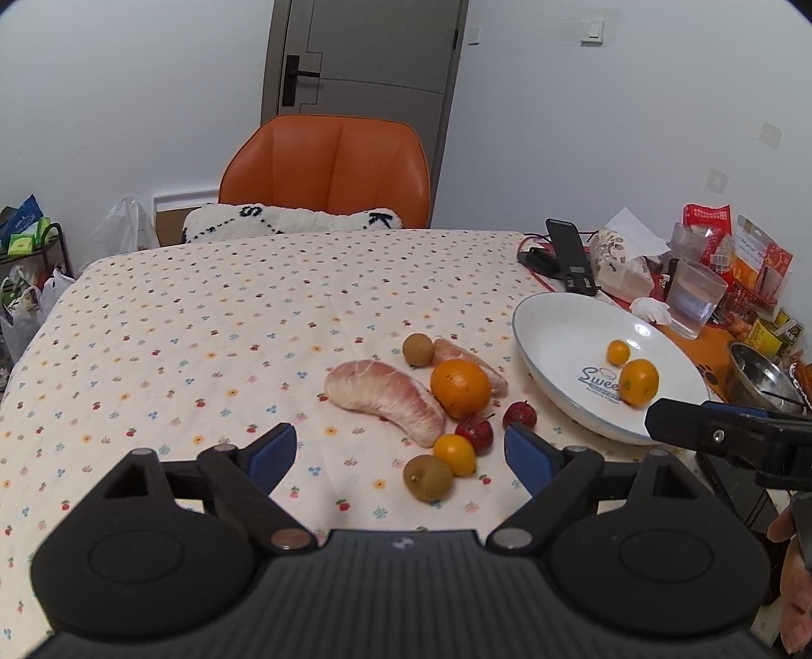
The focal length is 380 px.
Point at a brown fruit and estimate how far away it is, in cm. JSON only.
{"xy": [427, 477], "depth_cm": 19.6}
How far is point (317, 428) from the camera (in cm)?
23.8
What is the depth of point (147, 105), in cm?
107.3
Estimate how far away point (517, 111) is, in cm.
120.4
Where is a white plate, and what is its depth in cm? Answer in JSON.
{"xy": [562, 332], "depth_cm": 35.5}
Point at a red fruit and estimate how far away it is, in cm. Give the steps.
Pixel: (475, 429)
Opposite edges: (463, 419), (491, 446)
Apparent span = √((491 - 463)² + (446 - 419)²) = 39 px
True span ≈ 2.5 cm
Distance = focal length × true span / apparent span = 380 × 2.5 / 39 = 24.4 cm
